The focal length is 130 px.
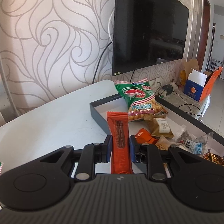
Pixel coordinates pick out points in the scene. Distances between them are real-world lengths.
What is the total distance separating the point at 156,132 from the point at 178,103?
37.47 inches

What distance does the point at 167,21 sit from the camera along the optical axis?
0.646m

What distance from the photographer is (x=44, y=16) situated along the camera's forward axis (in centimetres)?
31.7

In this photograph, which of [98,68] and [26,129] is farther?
[98,68]

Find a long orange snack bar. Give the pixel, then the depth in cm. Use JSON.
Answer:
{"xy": [119, 136], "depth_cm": 15.5}

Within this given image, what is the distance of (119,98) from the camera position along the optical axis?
0.349 meters

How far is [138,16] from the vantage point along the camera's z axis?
0.485 meters

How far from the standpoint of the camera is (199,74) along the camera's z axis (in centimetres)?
98.6

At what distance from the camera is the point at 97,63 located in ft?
1.925

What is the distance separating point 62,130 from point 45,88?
0.275 meters

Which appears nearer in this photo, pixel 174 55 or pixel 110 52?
pixel 110 52

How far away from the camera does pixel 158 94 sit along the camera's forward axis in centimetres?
115.1

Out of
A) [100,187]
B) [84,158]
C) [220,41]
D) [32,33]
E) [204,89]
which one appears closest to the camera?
[100,187]

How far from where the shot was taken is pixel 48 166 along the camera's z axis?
0.065 metres

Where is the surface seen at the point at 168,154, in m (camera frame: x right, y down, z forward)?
(0.043, 0.033, 0.089)

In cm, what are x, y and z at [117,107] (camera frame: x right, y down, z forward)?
(1.6, -1.3, 35.7)

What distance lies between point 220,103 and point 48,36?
303.8 cm

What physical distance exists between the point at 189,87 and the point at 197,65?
0.435 meters
